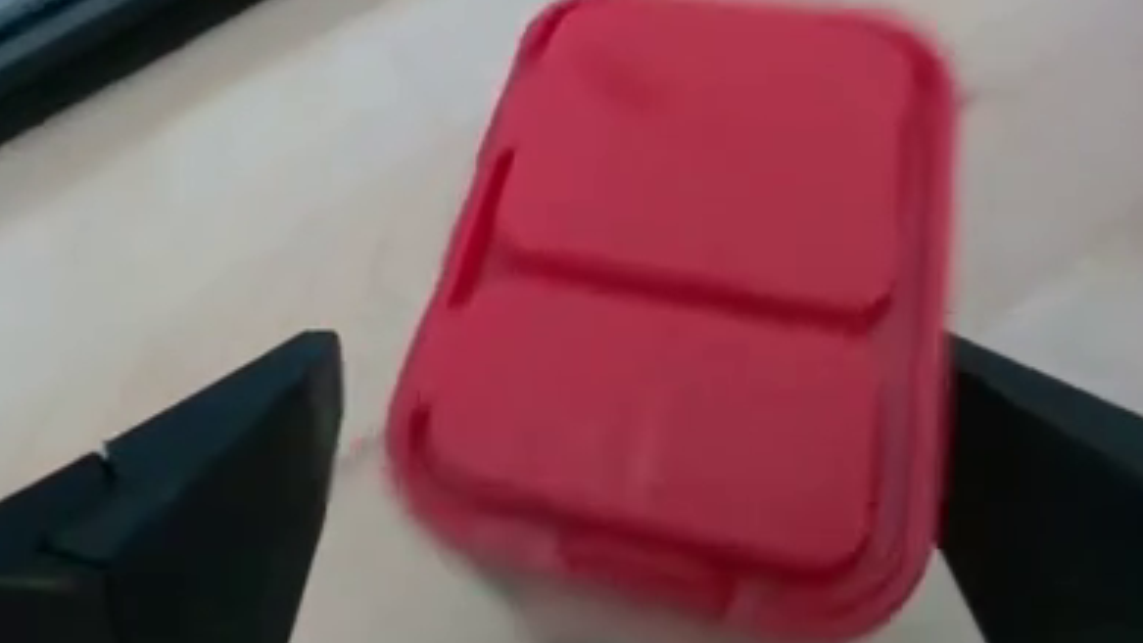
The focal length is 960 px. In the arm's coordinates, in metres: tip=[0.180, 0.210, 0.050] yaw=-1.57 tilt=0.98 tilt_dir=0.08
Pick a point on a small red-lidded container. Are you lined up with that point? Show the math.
Small red-lidded container: pixel (677, 292)
Where the gripper would land if it went straight down: (609, 360)
Error right in the image ≈ 0.008 m
Error up in the image ≈ -0.004 m
Image right, in the arm's axes = (cos(yaw), sin(yaw)) = (cos(-1.57), sin(-1.57)) = (0.001, -1.000)
Image up, in the arm's axes = (-sin(yaw), cos(yaw)) = (1.000, 0.001)
Move = error right · image right + error up · image up = 0.008 · (0.001, -1.000) + (-0.004) · (1.000, 0.001) = (-0.004, -0.008) m
Target = tip + move = (0.180, 0.210) + (-0.004, -0.008) = (0.176, 0.202) m
Length of the move = √((-0.004)² + (-0.008)²) = 0.009 m
Lined up (within 0.02 m)? 0.009 < 0.02, so yes
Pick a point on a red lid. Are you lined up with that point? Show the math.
Red lid: pixel (912, 333)
Where the gripper would land if it went straight down: (609, 360)
Error right in the image ≈ 0.028 m
Error up in the image ≈ -0.009 m (measured parallel to the ground, though from here the point appears above the landing spot)
Image right, in the arm's axes = (cos(yaw), sin(yaw)) = (cos(-1.57), sin(-1.57)) = (0.001, -1.000)
Image up, in the arm's axes = (-sin(yaw), cos(yaw)) = (1.000, 0.001)
Move = error right · image right + error up · image up = 0.028 · (0.001, -1.000) + (-0.009) · (1.000, 0.001) = (-0.009, -0.028) m
Target = tip + move = (0.180, 0.210) + (-0.009, -0.028) = (0.171, 0.182) m
Length of the move = √((-0.009)² + (-0.028)²) = 0.029 m
Lined up (within 0.02 m)? 0.029 ≥ 0.02, so no
